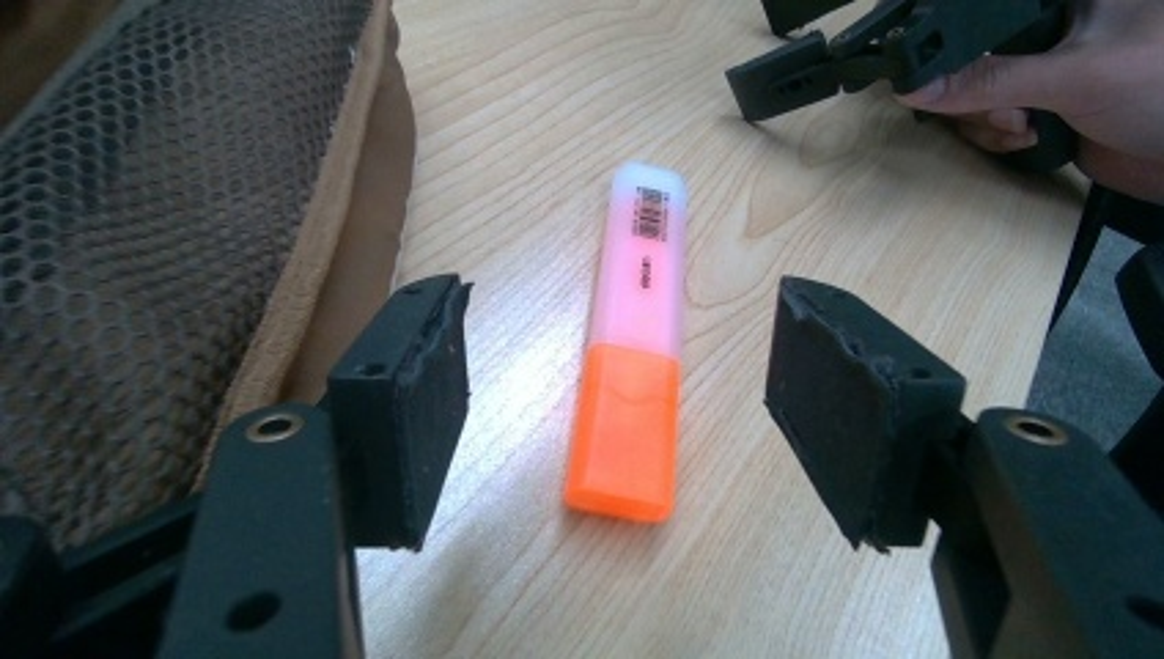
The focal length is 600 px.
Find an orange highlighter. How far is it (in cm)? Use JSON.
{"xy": [619, 470], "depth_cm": 13.3}
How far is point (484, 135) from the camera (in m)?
0.219
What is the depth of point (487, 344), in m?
0.166
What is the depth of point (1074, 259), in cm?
26.3
